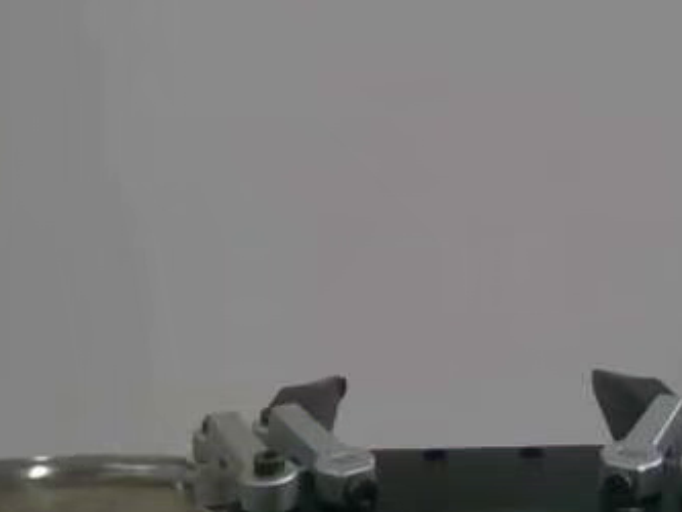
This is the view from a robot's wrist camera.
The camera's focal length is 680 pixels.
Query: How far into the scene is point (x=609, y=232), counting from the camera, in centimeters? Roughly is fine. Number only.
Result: 60
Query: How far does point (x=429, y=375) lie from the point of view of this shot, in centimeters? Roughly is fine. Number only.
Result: 63
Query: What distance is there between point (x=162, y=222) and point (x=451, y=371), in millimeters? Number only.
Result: 306
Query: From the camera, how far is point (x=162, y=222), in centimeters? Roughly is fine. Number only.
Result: 67
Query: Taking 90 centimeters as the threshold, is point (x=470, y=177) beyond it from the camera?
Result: No
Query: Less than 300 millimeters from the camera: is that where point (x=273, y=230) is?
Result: No
